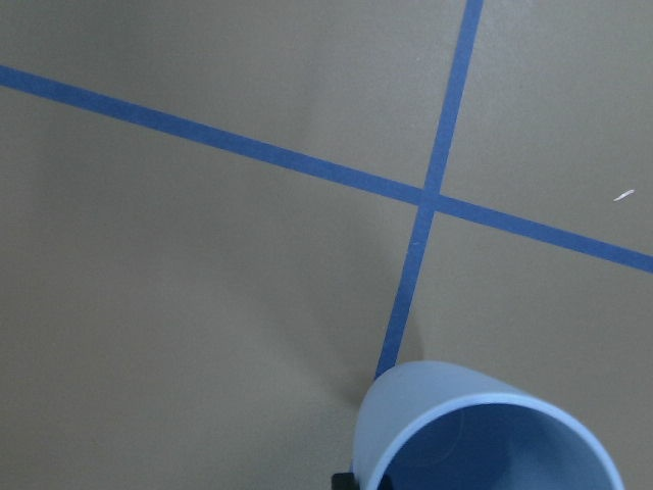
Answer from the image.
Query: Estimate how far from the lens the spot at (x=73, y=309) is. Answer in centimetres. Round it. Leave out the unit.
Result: 24
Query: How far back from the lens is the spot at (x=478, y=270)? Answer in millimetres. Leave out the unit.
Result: 276
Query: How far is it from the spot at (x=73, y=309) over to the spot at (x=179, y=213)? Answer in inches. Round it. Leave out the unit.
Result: 3
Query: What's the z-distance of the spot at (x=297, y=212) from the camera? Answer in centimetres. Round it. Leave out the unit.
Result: 26
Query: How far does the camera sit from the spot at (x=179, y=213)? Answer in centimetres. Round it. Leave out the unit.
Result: 25
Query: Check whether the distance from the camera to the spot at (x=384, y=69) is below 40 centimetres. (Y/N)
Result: Y
